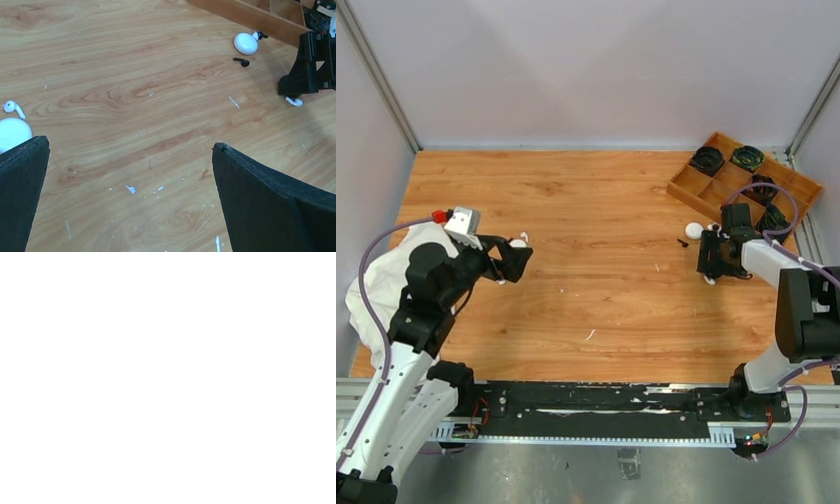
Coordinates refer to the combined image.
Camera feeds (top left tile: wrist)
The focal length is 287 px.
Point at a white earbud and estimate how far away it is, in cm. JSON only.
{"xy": [14, 107], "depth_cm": 38.1}
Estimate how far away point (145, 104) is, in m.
0.45
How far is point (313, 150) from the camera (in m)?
0.50
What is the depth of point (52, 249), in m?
0.32
